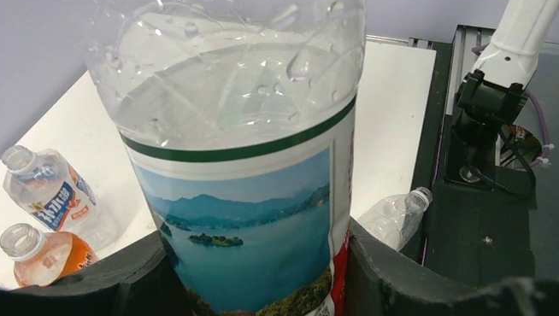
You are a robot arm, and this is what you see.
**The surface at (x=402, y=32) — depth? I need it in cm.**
Estimated at 81.6 cm.

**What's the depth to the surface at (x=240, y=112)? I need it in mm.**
I'd say 67 mm.

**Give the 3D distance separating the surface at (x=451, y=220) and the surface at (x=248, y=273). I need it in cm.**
That's roughly 49.7 cm.

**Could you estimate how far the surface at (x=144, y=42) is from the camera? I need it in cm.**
Around 6.6 cm.

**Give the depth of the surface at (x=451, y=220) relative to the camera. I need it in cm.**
Maybe 50.8 cm.

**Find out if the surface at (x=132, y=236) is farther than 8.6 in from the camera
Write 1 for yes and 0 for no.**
1

